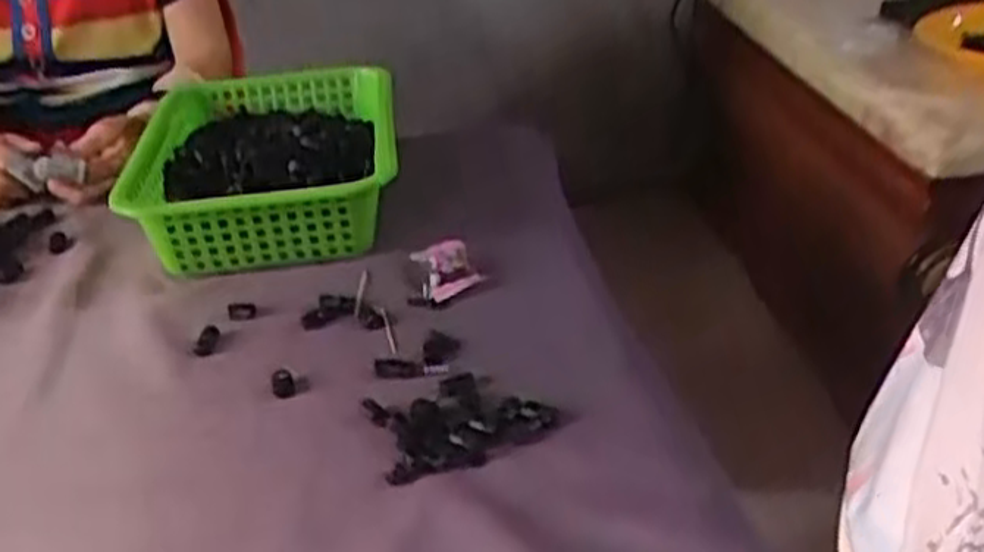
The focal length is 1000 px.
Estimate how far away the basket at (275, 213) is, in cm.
88.2
